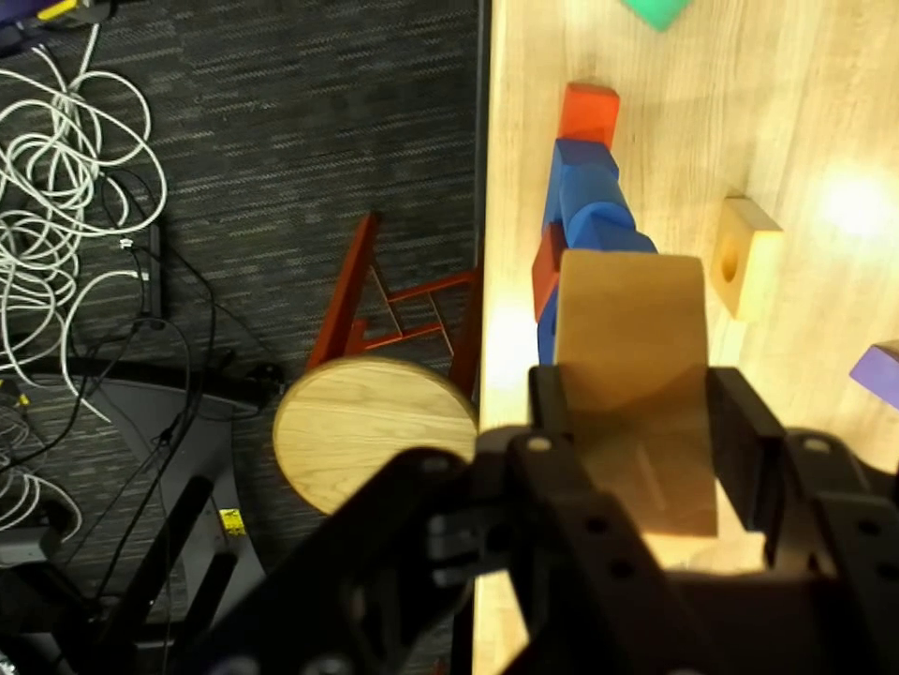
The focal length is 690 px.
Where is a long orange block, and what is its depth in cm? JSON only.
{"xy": [591, 101], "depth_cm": 48.5}
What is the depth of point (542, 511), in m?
0.10
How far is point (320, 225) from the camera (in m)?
1.56
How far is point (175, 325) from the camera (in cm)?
165.9
